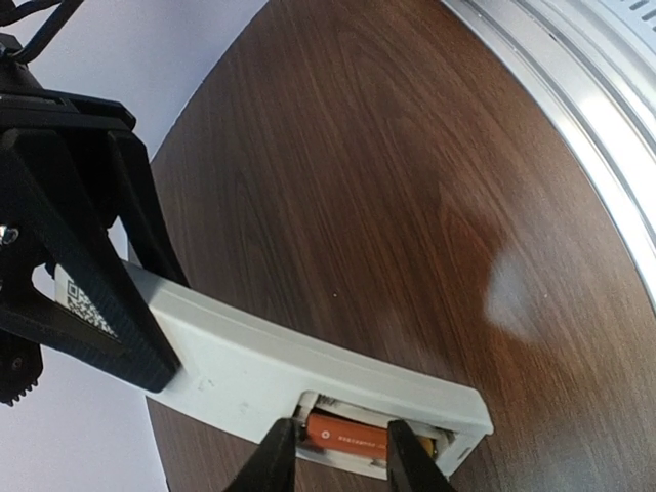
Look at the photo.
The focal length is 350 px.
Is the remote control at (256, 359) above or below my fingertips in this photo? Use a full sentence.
The remote control at (256, 359) appears above the fingertips in the photo.
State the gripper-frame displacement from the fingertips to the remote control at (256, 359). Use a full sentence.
Measured from the fingertips in the gripper frame, the remote control at (256, 359) lies 22 mm to the left, 27 mm up and 4 mm forward.
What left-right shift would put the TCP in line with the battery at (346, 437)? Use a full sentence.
The TCP must translate sideways to align with the battery at (346, 437), by 2 mm to the right.
